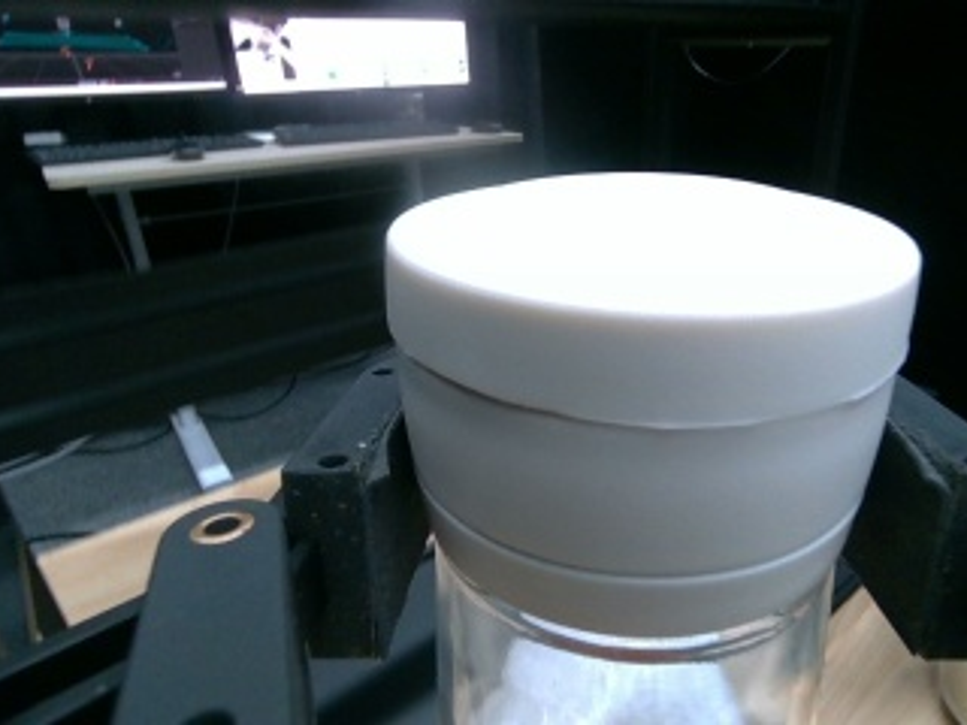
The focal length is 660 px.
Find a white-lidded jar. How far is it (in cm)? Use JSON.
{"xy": [651, 454], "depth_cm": 5.5}
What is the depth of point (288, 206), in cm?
162.5
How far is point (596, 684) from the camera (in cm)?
6.5
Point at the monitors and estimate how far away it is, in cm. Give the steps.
Location: (346, 49)
Opposite edges: (237, 57), (466, 57)
Span in the image = 466 - 237 = 229 px
True span ~ 58.3 cm
Distance from the camera = focal length * true span / span in the image = 660 * 58.3 / 229 = 168.0 cm
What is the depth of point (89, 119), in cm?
147.3
